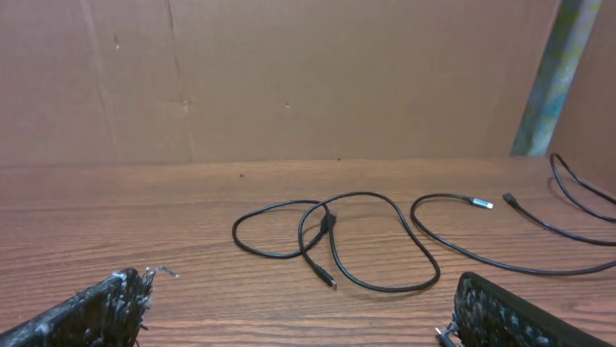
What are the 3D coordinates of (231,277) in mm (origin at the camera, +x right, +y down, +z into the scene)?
(-82, 117, 347)

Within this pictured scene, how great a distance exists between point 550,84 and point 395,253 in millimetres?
507

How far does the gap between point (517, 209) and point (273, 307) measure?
395mm

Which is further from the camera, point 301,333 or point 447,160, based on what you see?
point 447,160

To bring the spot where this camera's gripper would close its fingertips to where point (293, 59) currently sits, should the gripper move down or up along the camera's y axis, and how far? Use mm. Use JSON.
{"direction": "up", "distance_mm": 237}

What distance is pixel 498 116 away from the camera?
61.9 cm

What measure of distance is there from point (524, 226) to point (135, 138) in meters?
0.67

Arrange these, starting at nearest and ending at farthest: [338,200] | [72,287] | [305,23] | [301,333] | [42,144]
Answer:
[301,333] < [72,287] < [338,200] < [305,23] < [42,144]

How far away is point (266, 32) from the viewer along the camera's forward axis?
53.8cm

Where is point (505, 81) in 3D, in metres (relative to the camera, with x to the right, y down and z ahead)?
(0.383, -0.173, 0.591)

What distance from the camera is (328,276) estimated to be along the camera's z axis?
0.34 metres

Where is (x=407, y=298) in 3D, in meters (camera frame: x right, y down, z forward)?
(0.105, 0.129, 0.319)

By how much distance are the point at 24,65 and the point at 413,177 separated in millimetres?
716

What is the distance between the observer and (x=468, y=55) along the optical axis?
56.8 centimetres

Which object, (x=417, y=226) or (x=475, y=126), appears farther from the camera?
(x=475, y=126)

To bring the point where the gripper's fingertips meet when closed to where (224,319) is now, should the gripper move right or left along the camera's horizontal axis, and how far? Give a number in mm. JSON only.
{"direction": "left", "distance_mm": 77}

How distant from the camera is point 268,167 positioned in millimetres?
606

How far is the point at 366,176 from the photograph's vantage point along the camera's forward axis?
1.860ft

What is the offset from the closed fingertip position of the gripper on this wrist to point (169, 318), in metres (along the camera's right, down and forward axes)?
(-0.130, 0.106, 0.203)

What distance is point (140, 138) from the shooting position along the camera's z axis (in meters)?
0.60

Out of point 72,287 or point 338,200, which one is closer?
point 72,287

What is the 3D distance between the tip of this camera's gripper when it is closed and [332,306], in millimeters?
240

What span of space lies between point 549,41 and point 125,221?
2.575 ft

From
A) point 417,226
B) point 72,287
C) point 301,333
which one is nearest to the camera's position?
point 301,333

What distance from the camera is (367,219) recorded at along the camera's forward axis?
0.45m

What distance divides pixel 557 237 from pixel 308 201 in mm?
341

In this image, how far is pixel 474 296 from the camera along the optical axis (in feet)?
0.28
